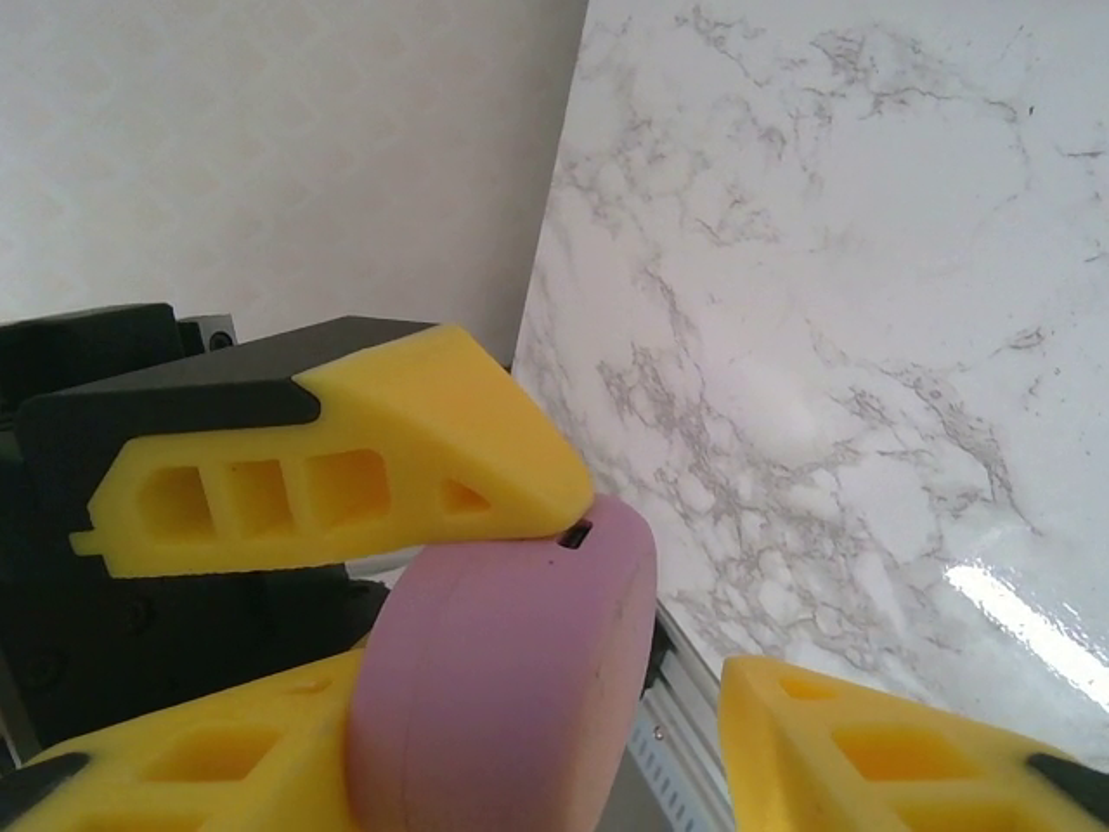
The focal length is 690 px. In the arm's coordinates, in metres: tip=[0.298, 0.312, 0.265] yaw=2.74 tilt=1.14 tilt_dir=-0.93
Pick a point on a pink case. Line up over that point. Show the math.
Pink case: pixel (501, 694)
Spot straight below the gripper: (613, 670)
Offset right in the image: about 0.017 m, after correcting for the viewing angle (in raw pixels, the point is left of the landing spot)
Offset up in the image: about 0.007 m, after correcting for the viewing angle (in raw pixels, the point is below the landing spot)
Image right, in the arm's axes = (cos(yaw), sin(yaw)) = (cos(2.74), sin(2.74)) = (-0.920, 0.391)
Image up, in the arm's axes = (-sin(yaw), cos(yaw)) = (-0.391, -0.920)
Move = offset right * image right + offset up * image up = 0.017 * (-0.920, 0.391) + 0.007 * (-0.391, -0.920) = (-0.018, 0.000) m
Goal = tip + move = (0.298, 0.312) + (-0.018, 0.000) = (0.280, 0.312) m
Distance to move = sqrt((-0.018)^2 + 0.000^2) = 0.018 m
Lined up before the move (within 0.02 m)? 0.018 < 0.02, so yes
